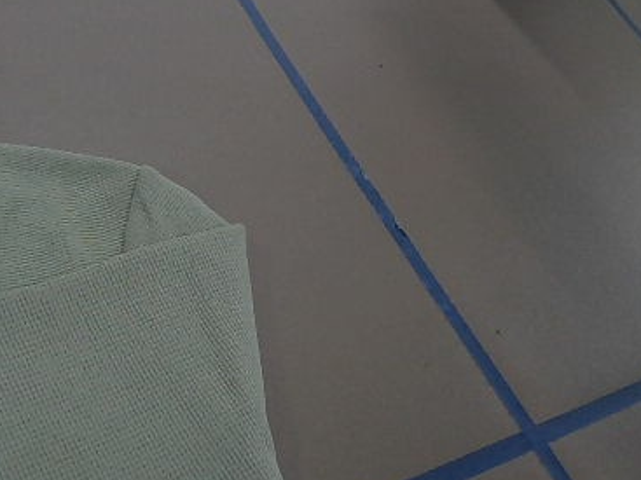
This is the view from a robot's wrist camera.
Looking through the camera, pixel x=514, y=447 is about 39.0cm away.
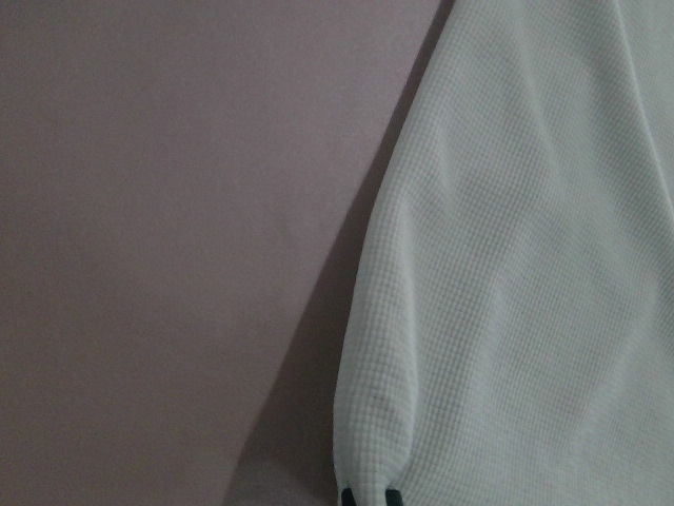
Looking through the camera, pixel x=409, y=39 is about 18.9cm away.
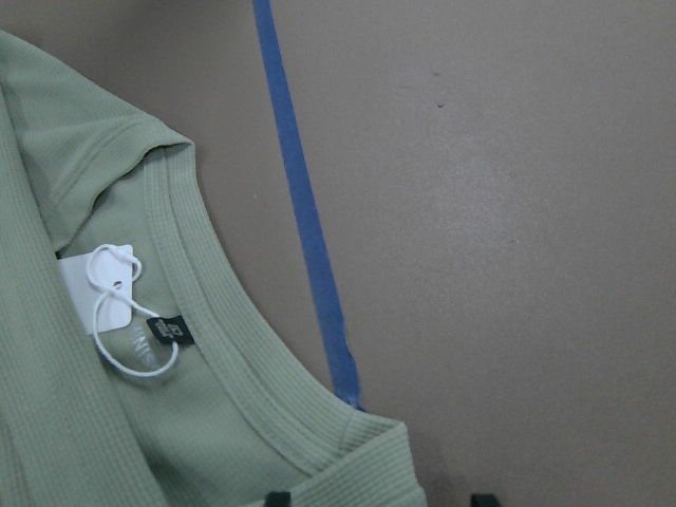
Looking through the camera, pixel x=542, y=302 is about 18.2cm away.
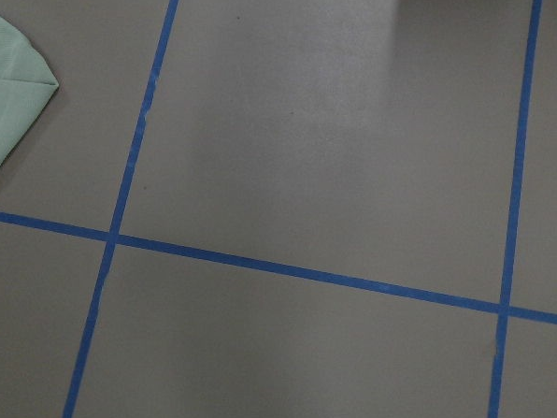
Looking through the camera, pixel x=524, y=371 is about 42.2cm away.
